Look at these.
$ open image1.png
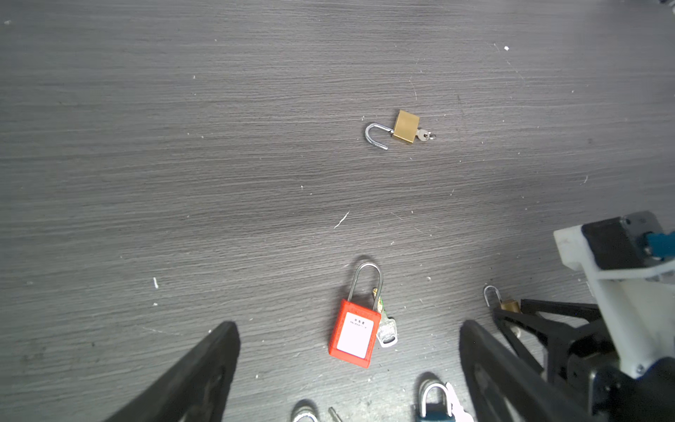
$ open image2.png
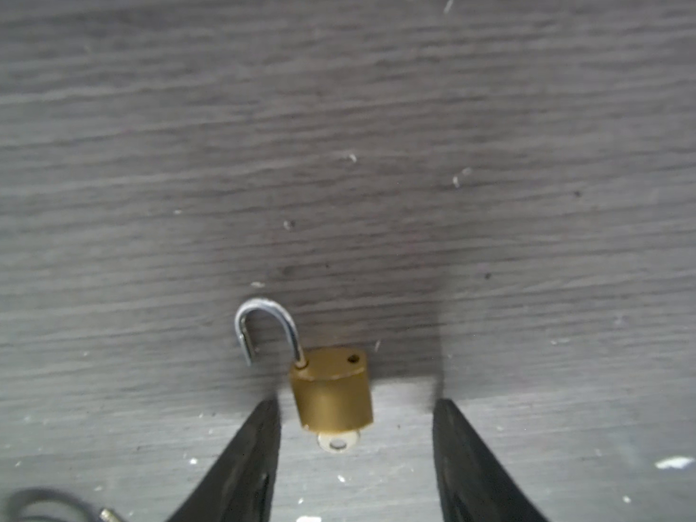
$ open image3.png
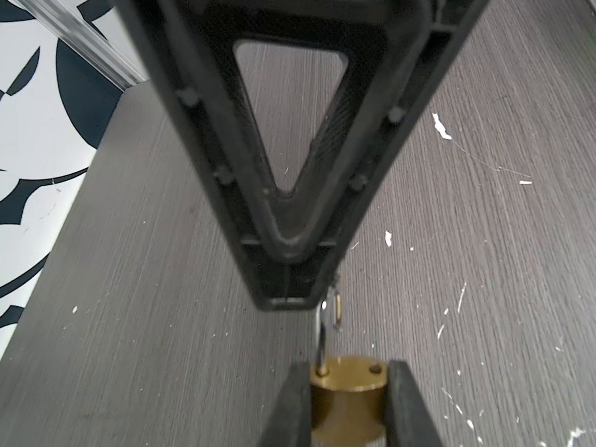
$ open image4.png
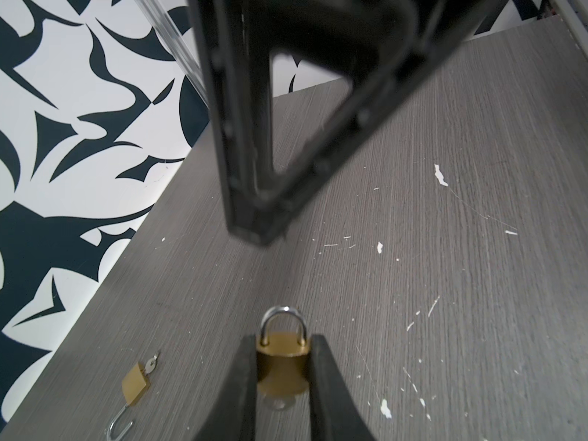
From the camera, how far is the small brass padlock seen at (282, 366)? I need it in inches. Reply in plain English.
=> The camera is separated from the small brass padlock seen at (282, 366) by 3.5 inches.
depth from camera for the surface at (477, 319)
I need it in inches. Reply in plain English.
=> Relative to the camera, the surface at (477, 319) sits at a depth of 8.5 inches.
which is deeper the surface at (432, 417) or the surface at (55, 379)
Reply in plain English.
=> For the surface at (432, 417) versus the surface at (55, 379), the deeper object is the surface at (55, 379).
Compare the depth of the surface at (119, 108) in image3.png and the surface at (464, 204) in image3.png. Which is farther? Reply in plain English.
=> Of the two, the surface at (119, 108) in image3.png and the surface at (464, 204) in image3.png, the farther is the surface at (119, 108) in image3.png.
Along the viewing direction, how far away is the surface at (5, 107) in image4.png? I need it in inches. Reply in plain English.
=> The range from the camera to the surface at (5, 107) in image4.png is 14.9 inches.
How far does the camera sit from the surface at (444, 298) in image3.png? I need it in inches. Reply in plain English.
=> The depth of the surface at (444, 298) in image3.png is 9.7 inches.
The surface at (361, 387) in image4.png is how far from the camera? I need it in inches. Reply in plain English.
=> The camera is separated from the surface at (361, 387) in image4.png by 8.7 inches.
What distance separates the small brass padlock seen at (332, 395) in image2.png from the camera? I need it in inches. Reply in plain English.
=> The depth of the small brass padlock seen at (332, 395) in image2.png is 3.4 inches.
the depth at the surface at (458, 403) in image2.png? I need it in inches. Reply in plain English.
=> From the lens, the surface at (458, 403) in image2.png is about 4.0 inches away.
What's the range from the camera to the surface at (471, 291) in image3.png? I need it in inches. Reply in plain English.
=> The distance between the lens and the surface at (471, 291) in image3.png is 9.4 inches.
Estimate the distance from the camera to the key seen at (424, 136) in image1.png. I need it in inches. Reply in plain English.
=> Measured from the camera, the key seen at (424, 136) in image1.png is 11.9 inches away.
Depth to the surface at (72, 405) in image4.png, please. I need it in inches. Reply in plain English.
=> The surface at (72, 405) in image4.png lies at roughly 13.1 inches from the camera.
